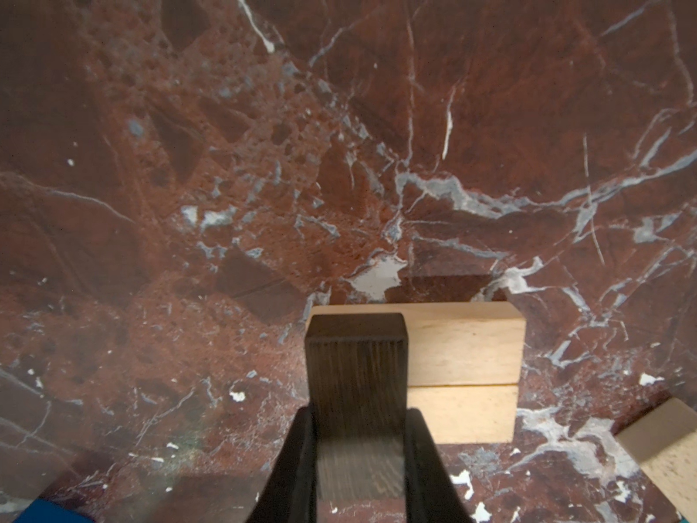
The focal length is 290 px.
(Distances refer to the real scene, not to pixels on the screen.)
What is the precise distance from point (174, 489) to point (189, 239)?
0.118 m

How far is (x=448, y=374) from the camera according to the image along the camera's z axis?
0.335 feet

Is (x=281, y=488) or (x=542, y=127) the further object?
(x=542, y=127)

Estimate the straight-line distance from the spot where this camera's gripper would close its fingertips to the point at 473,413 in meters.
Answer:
0.042

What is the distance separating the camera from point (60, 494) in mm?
154

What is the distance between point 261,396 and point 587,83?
16.1cm

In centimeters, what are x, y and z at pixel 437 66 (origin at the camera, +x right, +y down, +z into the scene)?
(2.8, -5.7, 9.0)

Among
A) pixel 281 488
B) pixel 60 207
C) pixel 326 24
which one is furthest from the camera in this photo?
pixel 60 207

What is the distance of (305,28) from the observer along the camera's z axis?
9.1 centimetres

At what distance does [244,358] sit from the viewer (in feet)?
0.410

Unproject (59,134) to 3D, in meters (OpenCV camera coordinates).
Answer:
(-0.097, -0.040, 0.107)

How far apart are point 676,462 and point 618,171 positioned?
109 millimetres

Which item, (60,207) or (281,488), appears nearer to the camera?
(281,488)

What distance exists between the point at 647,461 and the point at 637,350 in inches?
1.60

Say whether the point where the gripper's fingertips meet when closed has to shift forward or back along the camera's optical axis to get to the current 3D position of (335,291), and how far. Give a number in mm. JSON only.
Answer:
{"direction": "forward", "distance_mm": 19}

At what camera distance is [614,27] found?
0.271 feet

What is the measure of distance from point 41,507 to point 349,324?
18.6cm

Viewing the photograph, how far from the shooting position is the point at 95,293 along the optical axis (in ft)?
0.401

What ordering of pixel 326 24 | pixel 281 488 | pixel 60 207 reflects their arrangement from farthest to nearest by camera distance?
pixel 60 207
pixel 326 24
pixel 281 488

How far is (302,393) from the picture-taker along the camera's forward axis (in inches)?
5.01

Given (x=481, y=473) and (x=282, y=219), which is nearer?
(x=282, y=219)

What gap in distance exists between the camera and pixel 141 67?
98mm

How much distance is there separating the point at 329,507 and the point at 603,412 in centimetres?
13.2

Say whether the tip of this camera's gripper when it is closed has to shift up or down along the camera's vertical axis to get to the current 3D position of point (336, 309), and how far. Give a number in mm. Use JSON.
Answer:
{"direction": "up", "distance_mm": 34}

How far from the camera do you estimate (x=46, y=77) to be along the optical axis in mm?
102

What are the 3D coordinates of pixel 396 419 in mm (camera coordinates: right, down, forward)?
(15, 45, 89)

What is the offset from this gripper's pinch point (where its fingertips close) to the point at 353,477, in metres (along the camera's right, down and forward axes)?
(-0.004, 0.014, 0.001)
